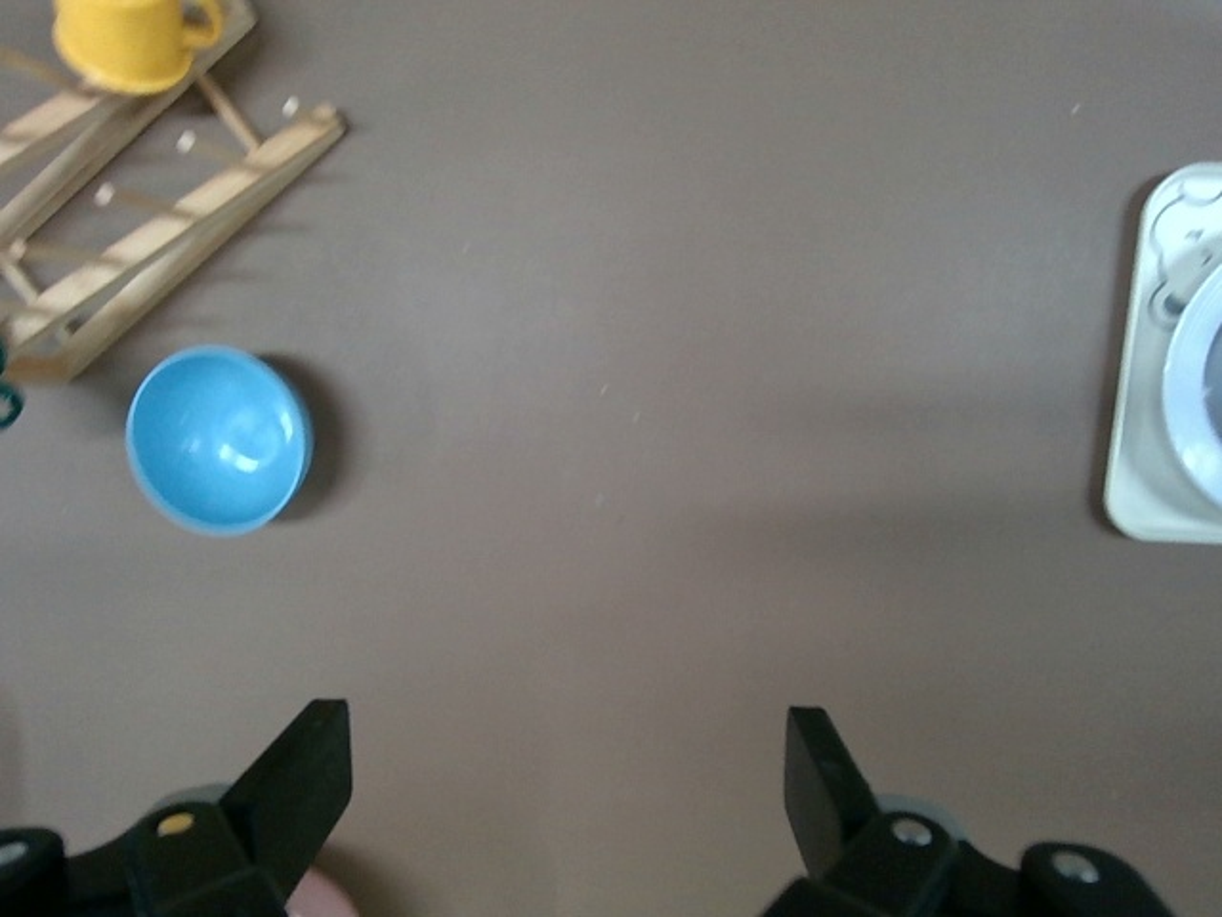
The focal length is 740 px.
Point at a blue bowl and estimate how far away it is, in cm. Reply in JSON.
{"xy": [220, 438], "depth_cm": 57.1}
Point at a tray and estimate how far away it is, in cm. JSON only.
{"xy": [1152, 381], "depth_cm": 53.8}
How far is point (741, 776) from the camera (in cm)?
60.1
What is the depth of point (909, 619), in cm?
57.5
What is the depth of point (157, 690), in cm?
62.2
